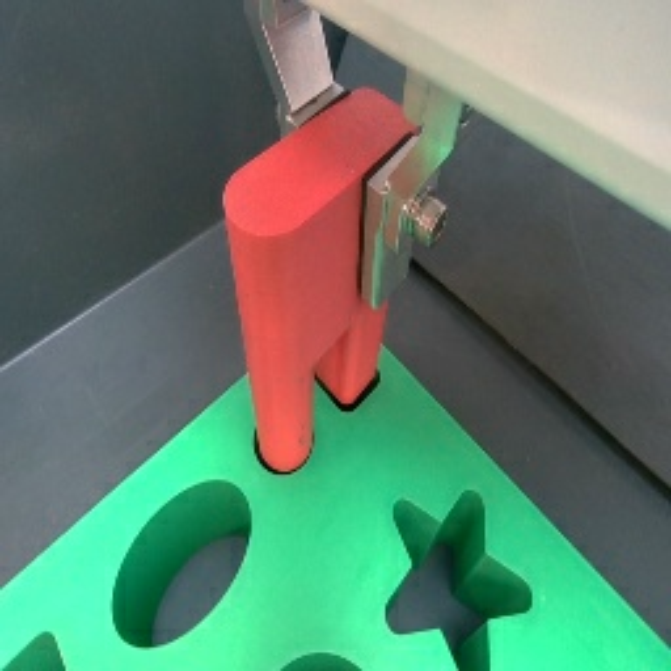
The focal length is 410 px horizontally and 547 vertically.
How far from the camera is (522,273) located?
0.267 metres

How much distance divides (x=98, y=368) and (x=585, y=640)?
27.5 cm

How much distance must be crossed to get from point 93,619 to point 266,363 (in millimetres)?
99

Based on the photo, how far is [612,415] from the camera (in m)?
0.239

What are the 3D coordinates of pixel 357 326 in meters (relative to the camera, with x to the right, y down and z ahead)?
(0.011, -0.002, 0.153)

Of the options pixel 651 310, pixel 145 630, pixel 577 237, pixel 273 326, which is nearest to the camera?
pixel 273 326

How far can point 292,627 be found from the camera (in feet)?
0.487

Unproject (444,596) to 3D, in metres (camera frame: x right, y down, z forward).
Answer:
(0.058, 0.097, 0.201)

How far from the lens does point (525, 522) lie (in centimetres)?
17.0

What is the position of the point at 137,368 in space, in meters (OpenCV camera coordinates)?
(-0.122, 0.016, 0.261)

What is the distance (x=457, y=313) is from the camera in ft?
0.964

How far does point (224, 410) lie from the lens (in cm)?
19.1

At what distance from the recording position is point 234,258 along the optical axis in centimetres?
11.1

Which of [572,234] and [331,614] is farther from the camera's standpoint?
[572,234]

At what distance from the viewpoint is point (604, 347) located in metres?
0.242

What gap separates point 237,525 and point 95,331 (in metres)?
0.152

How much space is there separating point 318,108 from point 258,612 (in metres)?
0.134

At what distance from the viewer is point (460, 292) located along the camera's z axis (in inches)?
11.37

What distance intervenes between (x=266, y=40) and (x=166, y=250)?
0.220m

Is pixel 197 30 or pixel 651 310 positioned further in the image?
pixel 197 30

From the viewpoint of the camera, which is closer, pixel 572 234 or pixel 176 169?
pixel 572 234

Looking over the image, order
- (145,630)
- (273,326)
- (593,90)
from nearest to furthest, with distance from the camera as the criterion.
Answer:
(593,90), (273,326), (145,630)

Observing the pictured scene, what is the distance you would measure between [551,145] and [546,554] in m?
0.142
